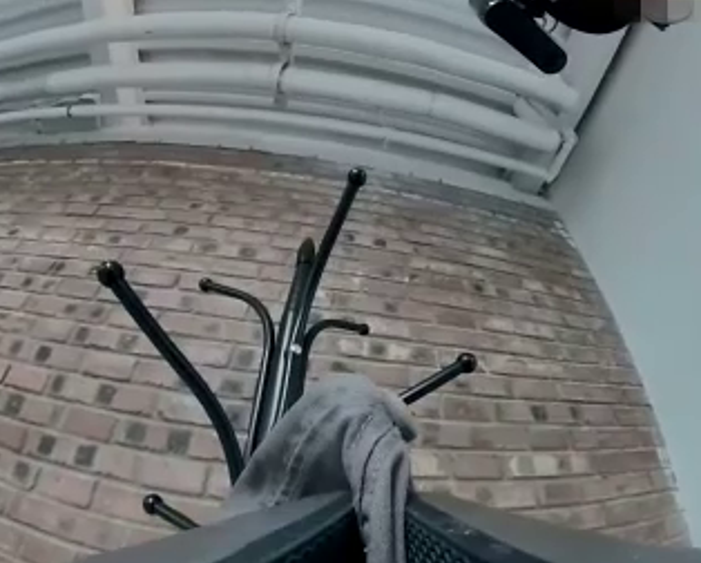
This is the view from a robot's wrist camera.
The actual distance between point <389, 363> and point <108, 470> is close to 568 mm.
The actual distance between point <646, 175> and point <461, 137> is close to 672 mm.
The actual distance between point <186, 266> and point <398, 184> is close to 800 mm.
